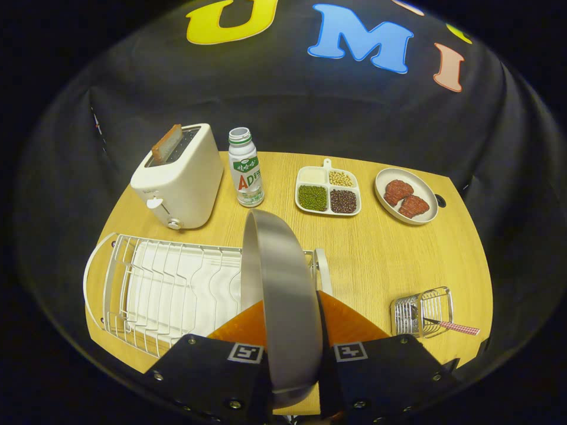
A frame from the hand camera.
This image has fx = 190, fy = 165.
The bench @ [378, 260] is at a depth of 34.9 centimetres.
The plate @ [284, 296] is at a depth of 8.3 centimetres.
The spot at [309, 88] is at a depth of 47.3 centimetres.
